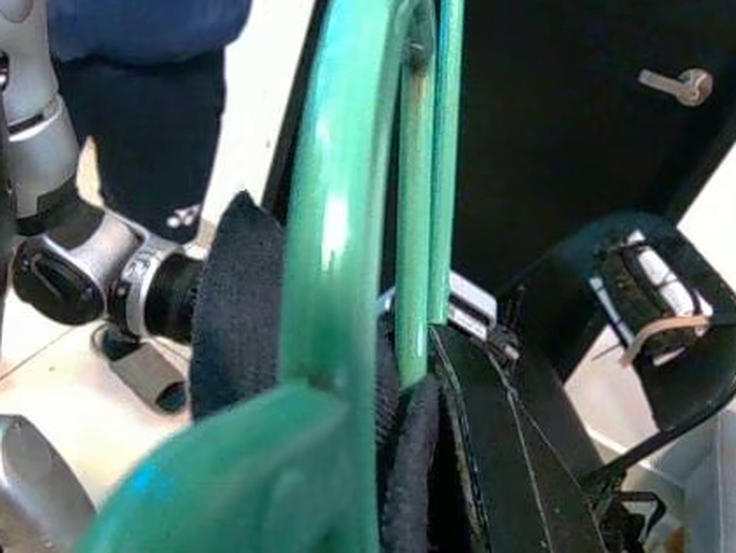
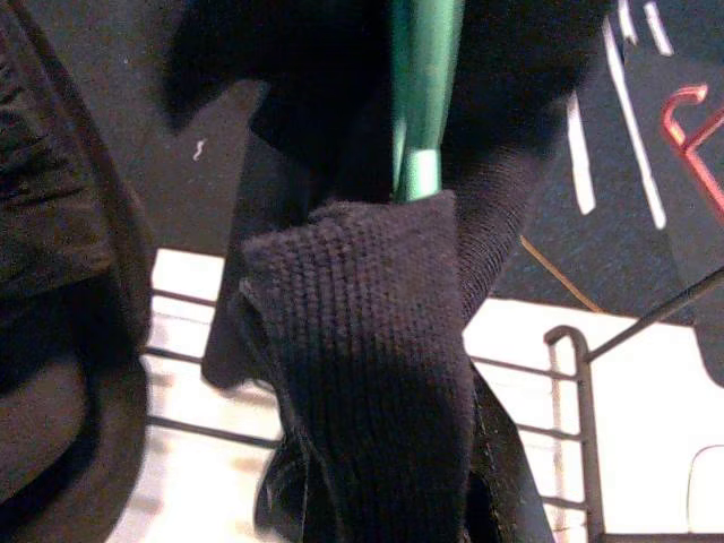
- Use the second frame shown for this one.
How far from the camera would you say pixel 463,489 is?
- 6.0 cm
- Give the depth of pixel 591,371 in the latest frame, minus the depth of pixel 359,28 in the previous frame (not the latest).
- 85.2 cm
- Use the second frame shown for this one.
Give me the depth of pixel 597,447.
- 84.4 cm
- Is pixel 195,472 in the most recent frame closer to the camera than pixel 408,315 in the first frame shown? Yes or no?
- no
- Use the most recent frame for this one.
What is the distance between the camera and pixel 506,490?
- 6.4 cm
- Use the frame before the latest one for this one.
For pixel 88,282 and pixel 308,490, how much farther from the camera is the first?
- 37.9 cm
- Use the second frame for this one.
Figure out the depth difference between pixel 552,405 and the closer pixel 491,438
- 81.5 cm
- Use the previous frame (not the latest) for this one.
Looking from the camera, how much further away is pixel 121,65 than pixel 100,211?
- 51.1 cm
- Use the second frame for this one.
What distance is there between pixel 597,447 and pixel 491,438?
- 93.6 cm
